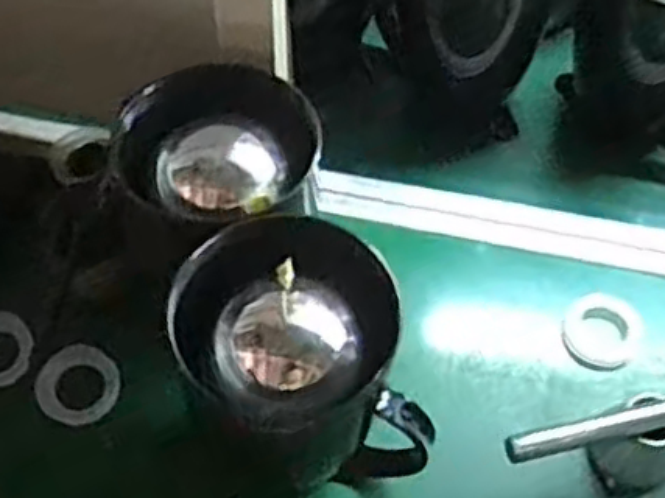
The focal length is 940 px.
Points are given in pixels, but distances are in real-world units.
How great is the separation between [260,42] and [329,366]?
0.755 ft

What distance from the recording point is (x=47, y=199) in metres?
0.738

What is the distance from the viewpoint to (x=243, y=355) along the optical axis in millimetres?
550

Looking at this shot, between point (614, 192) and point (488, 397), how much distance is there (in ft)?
0.891

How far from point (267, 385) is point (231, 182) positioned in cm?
14.6

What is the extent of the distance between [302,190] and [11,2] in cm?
28.7

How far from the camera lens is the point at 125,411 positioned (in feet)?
2.226

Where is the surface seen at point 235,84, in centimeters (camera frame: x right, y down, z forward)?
(-6.8, -11.5, 66.3)

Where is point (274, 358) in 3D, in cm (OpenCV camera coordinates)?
(-3.4, 6.4, 54.9)

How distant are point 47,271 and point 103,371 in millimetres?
93

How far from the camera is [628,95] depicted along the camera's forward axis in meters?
0.821

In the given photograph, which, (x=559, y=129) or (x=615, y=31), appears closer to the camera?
(x=615, y=31)

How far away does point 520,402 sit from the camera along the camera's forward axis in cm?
71.7

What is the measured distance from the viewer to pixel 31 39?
0.743m

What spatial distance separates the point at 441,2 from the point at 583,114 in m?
0.192

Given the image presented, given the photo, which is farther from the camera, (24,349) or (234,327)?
(24,349)

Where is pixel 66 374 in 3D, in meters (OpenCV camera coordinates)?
(-0.197, 0.093, 0.700)

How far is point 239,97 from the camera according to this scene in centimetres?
66.4

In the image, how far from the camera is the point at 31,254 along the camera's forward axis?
2.398 feet

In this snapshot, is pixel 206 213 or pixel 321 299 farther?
pixel 206 213

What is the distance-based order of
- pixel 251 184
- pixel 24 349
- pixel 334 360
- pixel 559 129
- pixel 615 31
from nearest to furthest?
1. pixel 334 360
2. pixel 251 184
3. pixel 24 349
4. pixel 615 31
5. pixel 559 129

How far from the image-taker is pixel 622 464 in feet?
2.178

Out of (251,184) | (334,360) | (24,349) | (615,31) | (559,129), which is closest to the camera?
(334,360)
